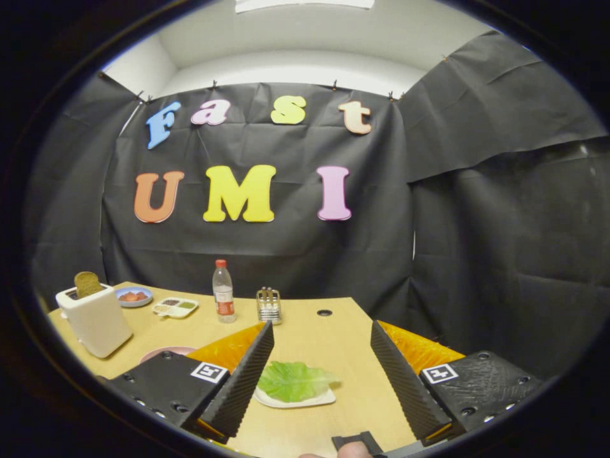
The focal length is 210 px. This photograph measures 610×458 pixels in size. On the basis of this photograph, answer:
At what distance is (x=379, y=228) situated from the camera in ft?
3.267

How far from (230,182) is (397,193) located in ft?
2.828

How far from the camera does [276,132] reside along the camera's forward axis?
995 mm

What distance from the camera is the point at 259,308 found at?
1.919ft

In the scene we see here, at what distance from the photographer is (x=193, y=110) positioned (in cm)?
91.1

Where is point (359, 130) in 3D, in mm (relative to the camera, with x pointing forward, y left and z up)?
(1011, -294, 651)

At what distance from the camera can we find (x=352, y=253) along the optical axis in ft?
3.304

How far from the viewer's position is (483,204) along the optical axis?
53.0cm

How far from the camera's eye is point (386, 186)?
99.4 centimetres

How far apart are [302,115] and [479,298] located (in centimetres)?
133.5

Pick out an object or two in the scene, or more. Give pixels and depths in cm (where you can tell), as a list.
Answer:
- small divided dish (175, 307): 59.3 cm
- green lettuce leaf (294, 380): 27.9 cm
- white toaster (95, 320)
- metal rack (268, 305): 59.1 cm
- table (313, 337): 50.4 cm
- pink plate (180, 350)

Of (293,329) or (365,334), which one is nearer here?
(365,334)

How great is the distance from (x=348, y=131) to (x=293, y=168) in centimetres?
41.0

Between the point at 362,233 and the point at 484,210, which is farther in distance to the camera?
the point at 362,233

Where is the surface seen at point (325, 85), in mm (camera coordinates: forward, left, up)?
(1000, -89, 1066)

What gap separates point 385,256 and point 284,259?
1.671ft

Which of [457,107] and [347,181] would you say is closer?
[457,107]

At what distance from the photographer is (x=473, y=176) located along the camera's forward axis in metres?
0.564
